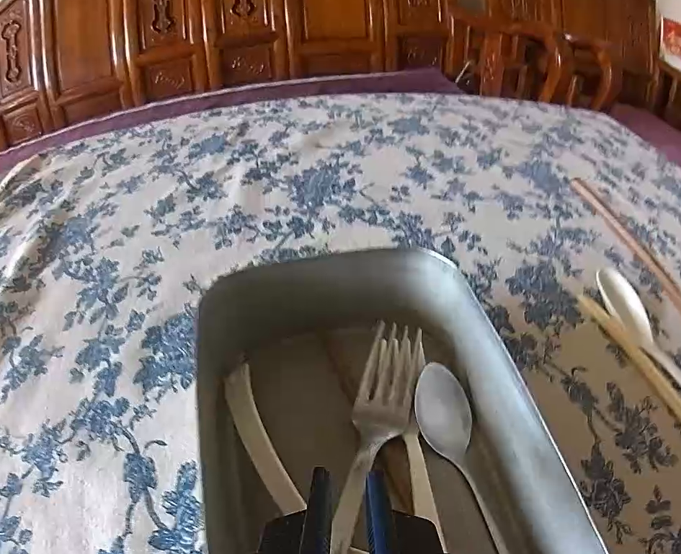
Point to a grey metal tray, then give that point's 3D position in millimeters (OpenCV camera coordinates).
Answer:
[496,351], at (64, 29, 173)

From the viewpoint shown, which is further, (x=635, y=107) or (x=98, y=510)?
(x=635, y=107)

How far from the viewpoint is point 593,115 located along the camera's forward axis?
25.99 inches

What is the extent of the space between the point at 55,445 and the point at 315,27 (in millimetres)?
1214

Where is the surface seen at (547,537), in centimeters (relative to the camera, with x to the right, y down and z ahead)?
(8.2, 9.7, 13.7)

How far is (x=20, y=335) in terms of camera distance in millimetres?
259

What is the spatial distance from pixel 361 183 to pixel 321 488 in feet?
1.05

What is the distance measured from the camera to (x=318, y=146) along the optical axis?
45.9 centimetres

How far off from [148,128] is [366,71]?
79.9 cm

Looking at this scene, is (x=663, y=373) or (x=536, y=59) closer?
(x=663, y=373)

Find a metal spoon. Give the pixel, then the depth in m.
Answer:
(444, 415), 0.187 m

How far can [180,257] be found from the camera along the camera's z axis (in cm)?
31.1

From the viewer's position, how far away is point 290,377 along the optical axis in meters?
0.22

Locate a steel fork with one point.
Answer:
(380, 400)

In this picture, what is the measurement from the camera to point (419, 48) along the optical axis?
1167 mm

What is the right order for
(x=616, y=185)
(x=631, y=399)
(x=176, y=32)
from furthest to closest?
(x=176, y=32) > (x=616, y=185) > (x=631, y=399)

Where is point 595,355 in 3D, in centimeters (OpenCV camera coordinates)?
(15.5, 4.1, 23.5)

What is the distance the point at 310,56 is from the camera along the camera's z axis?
114.0 cm

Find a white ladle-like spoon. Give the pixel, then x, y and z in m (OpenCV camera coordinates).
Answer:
[257, 429], at (-0.036, 0.064, 0.178)

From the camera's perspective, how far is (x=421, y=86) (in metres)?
1.06

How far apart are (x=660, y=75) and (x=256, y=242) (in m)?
1.65
